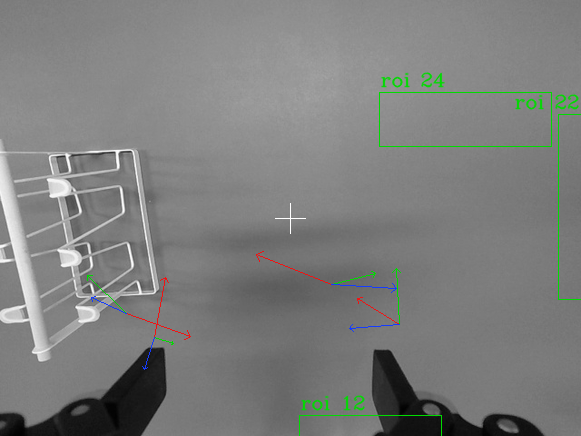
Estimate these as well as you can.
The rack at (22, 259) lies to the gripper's left.
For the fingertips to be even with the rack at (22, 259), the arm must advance 21.9 centimetres.
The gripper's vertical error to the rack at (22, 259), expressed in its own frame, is 0.2 centimetres up.
